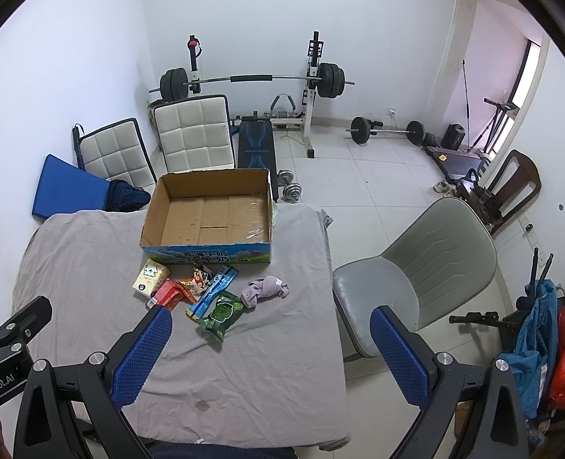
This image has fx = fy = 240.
Straight-line distance, the crumpled lilac cloth at <266, 290> to the red packet at <168, 293>: 27 centimeters.
Straight-line distance, the green packet at <221, 314> to the grey cloth at <272, 342>: 15 centimeters.
Straight-line distance, the grey chair at <419, 269> to the long blue packet at <214, 291>: 80 centimeters.
Straight-line distance, the spot at <204, 143> to the spot at <219, 258>: 88 centimeters.
Straight-line distance, the yellow tissue pack at <150, 276> to the spot at <392, 96>: 268 centimeters.
Straight-line distance, the spot at <303, 91> to the spot at <453, 230>: 194 centimeters.
